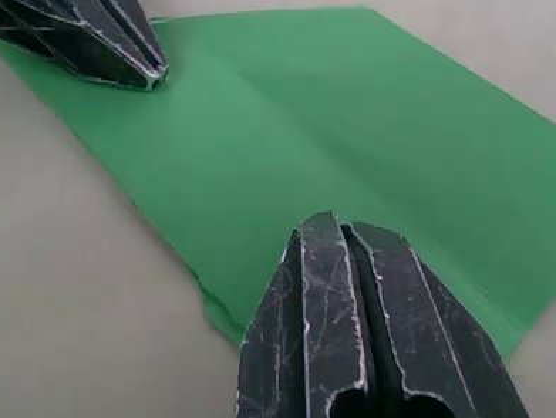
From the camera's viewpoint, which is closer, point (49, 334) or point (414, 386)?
point (414, 386)

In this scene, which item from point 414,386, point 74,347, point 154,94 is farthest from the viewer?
point 154,94

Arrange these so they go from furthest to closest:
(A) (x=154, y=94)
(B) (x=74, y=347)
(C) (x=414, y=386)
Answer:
(A) (x=154, y=94)
(B) (x=74, y=347)
(C) (x=414, y=386)

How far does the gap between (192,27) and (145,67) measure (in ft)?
0.075

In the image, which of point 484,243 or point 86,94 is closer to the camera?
point 484,243

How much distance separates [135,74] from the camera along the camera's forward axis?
128 mm

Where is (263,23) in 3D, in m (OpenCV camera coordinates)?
(-0.004, -0.048, 0.142)

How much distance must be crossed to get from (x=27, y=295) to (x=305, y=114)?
68mm

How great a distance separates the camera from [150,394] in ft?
0.321

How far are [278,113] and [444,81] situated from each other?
40 millimetres

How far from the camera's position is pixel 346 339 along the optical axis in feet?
0.209

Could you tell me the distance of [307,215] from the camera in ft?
0.361

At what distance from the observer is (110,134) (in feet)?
0.418

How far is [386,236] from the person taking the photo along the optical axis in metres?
0.087

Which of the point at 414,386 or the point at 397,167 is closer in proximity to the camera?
the point at 414,386

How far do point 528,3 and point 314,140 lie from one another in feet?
0.242

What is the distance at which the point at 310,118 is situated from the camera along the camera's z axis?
124mm

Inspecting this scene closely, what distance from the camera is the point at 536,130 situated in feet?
0.383

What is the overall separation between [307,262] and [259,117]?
5.8cm

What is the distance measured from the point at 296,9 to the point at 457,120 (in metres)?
0.054

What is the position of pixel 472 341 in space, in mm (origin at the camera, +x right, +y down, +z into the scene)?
(23, 16, 66)

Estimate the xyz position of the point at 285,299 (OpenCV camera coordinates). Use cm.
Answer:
(0.1, 1.1, 7.1)

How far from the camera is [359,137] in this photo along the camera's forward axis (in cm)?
12.0
